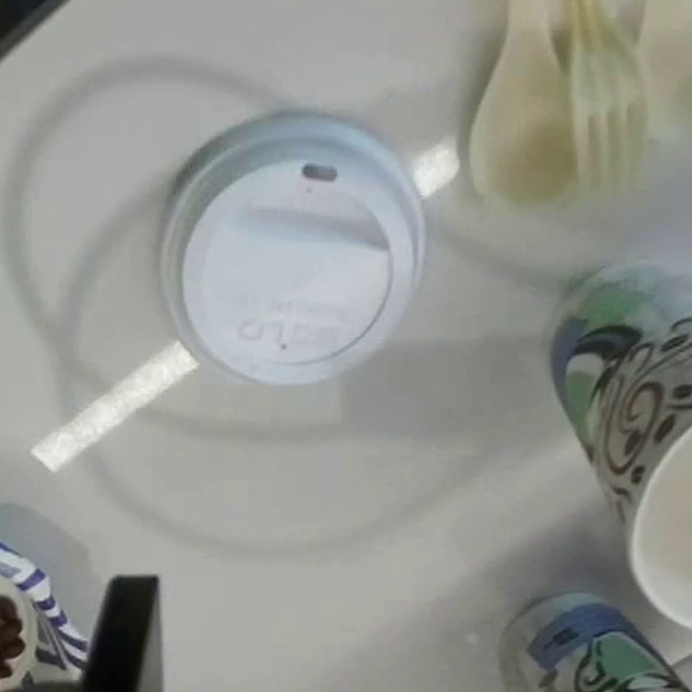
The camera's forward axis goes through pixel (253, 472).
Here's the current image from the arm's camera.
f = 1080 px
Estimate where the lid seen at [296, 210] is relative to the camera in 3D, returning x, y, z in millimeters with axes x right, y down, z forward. 14, -84, 345
